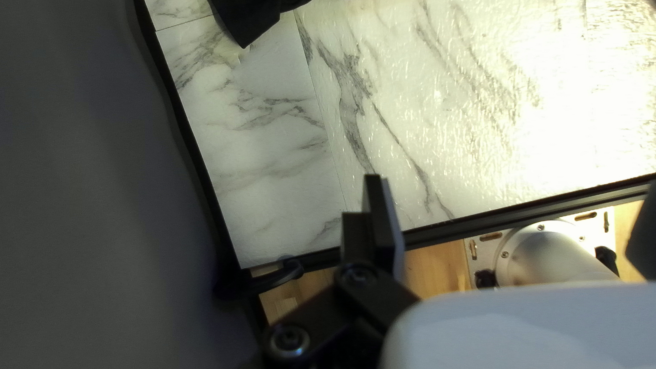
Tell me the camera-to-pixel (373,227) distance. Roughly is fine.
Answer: approx. 5in
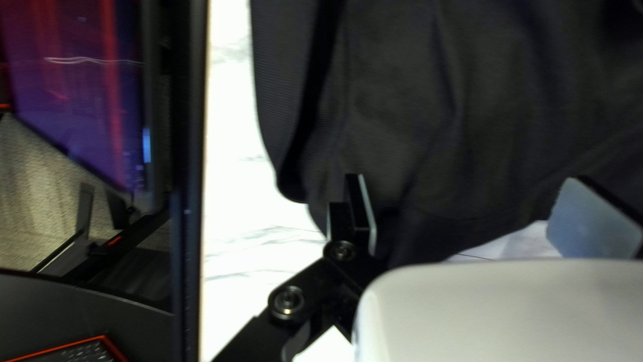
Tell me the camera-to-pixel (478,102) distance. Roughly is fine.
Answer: approx. 7in
